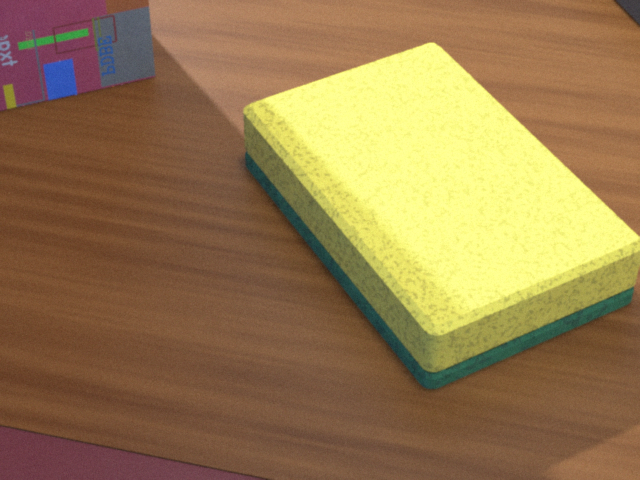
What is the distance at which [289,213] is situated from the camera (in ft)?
1.403

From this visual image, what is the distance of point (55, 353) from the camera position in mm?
392

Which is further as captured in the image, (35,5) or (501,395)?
(35,5)

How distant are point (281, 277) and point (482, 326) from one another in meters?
0.068

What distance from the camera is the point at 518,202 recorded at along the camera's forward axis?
1.318 ft

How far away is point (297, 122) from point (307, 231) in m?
0.034

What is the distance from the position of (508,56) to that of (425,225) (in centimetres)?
12.0

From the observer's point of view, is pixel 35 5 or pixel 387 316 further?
pixel 35 5

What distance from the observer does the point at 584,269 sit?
1.260 ft

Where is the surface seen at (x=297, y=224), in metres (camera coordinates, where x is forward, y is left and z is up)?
(0.425, 0.007, 0.005)

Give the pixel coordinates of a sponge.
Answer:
(439,212)

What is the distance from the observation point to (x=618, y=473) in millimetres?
364

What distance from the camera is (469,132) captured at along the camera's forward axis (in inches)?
16.70

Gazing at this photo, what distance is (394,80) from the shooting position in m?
0.442

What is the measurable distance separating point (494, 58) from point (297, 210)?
0.111m

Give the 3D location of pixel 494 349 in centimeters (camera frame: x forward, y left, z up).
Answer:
(38.6, -4.7, -3.0)

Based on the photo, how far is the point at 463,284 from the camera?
14.89 inches

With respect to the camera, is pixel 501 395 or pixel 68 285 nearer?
pixel 501 395
